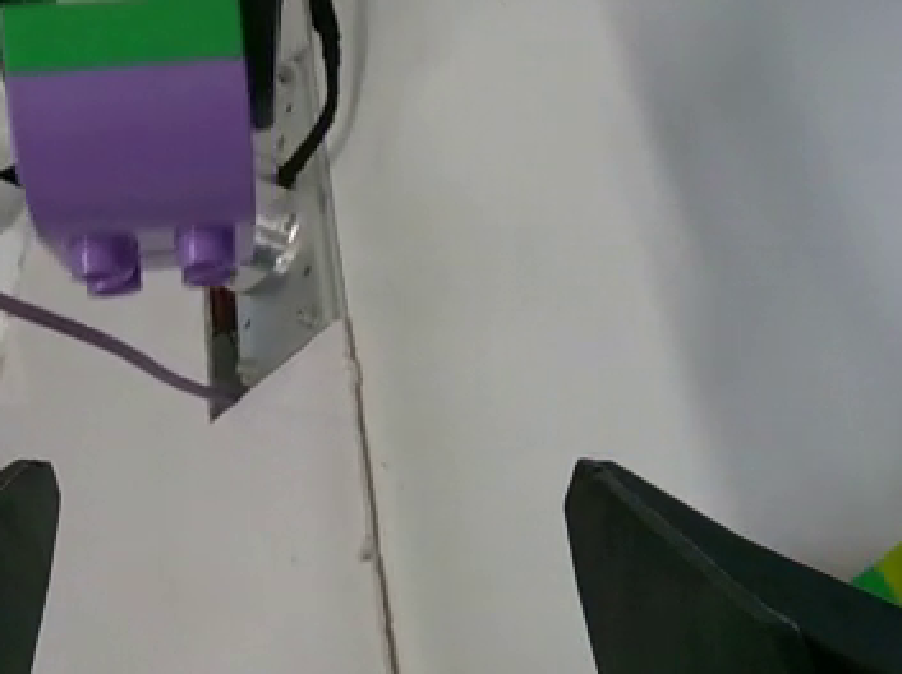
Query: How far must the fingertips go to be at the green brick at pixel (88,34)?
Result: approx. 7.0 centimeters
